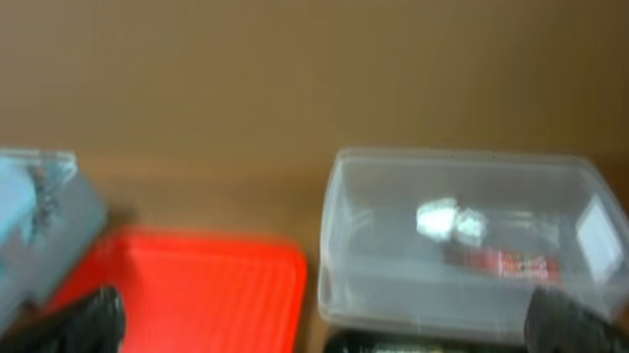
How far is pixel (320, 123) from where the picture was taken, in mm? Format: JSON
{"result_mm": 671}

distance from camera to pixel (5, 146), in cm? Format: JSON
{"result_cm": 76.6}

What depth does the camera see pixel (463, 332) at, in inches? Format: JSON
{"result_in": 18.0}

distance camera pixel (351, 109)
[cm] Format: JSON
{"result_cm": 65.0}

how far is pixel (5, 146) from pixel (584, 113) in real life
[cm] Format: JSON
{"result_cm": 97.9}

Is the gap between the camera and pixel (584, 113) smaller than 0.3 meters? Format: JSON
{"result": false}

